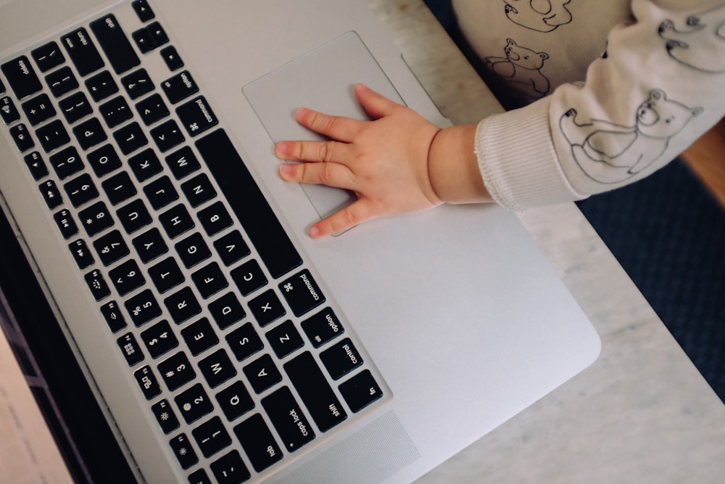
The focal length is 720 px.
What's the camera's distance to the ribbed cuff (metres)?
0.380
Say the depth of the black keyboard key seen at (x=249, y=203). Measure in metres.
0.393
The ribbed cuff seen at (x=522, y=159) is how far from the black keyboard key seen at (x=249, y=203) (metres)?
0.148
